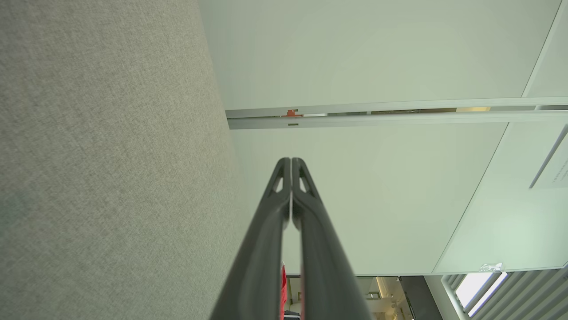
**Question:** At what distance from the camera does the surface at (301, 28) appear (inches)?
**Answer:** The camera is 23.8 in from the surface at (301, 28).

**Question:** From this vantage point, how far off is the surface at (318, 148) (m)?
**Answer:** About 0.815 m.

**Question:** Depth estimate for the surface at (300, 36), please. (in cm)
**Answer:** It's about 61.7 cm away.

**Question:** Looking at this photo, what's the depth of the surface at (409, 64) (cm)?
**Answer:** Approximately 64.0 cm.

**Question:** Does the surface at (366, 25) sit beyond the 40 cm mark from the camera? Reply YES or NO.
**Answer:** YES.

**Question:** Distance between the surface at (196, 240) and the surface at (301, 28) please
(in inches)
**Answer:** My estimate is 23.2 in.

